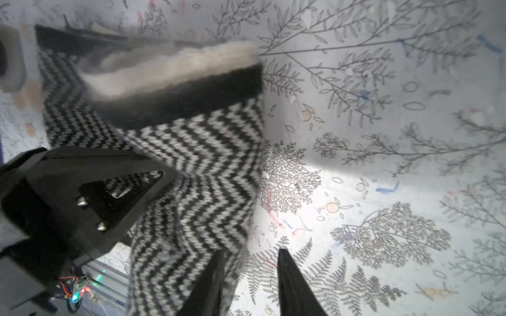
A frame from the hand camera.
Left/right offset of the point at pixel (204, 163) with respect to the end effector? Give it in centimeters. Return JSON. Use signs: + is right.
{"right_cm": -3}

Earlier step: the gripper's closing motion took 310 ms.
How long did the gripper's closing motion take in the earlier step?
The closing motion took 310 ms.

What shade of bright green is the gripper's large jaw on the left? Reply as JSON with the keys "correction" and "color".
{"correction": "The jaw is not bright green.", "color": "black"}

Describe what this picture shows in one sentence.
A black gripper is at a piece of black and white zigzag-patterned fabric lying on a pale surface printed with branches and leaves.

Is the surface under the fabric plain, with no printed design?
No, it has a printed design.

